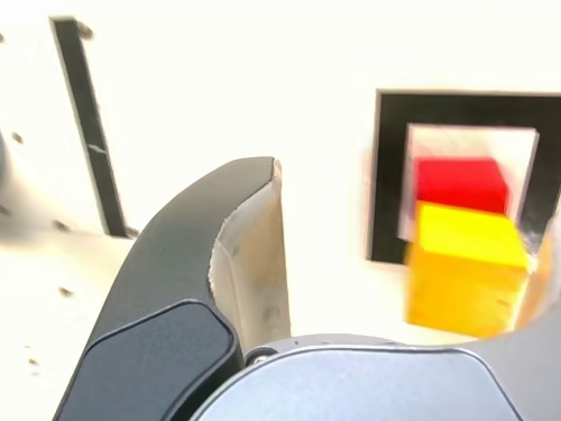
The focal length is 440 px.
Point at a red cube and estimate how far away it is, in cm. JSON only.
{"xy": [461, 182], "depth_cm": 20.9}
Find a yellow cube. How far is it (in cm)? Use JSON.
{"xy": [468, 258], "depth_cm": 17.4}
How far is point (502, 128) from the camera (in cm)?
22.3
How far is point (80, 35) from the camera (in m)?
0.258
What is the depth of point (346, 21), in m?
0.219
